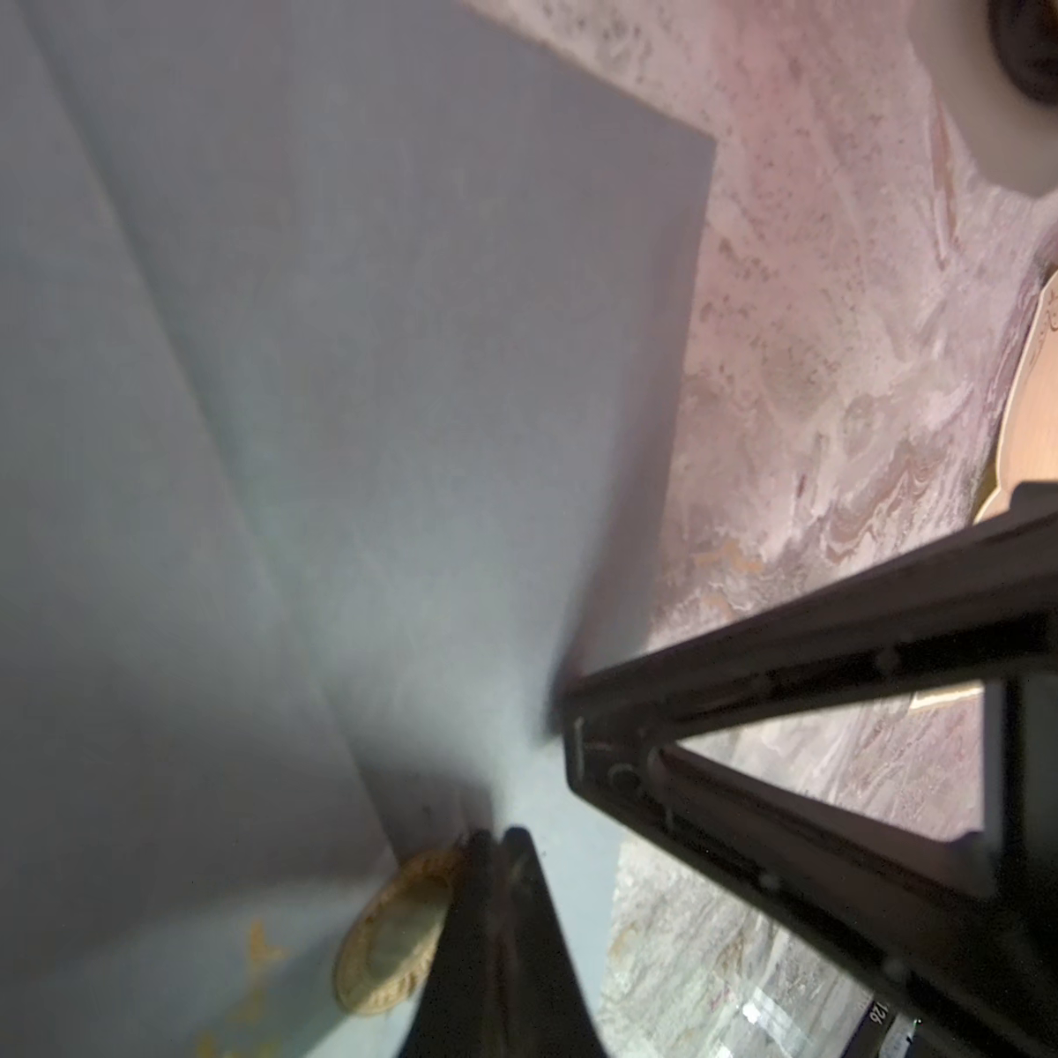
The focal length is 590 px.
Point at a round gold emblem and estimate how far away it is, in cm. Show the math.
Location: (389, 944)
Edge pixels: (363, 1016), (421, 852)
Size in pixels = √((421 - 363)² + (1016 - 852)²) = 174 px
Real size ≈ 2.5 cm
Depth = focal length × real size / size in pixels = 590 × 2.5 / 174 = 8.5 cm
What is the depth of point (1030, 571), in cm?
6.3
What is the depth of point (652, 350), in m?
0.096
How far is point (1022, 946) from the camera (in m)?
0.073
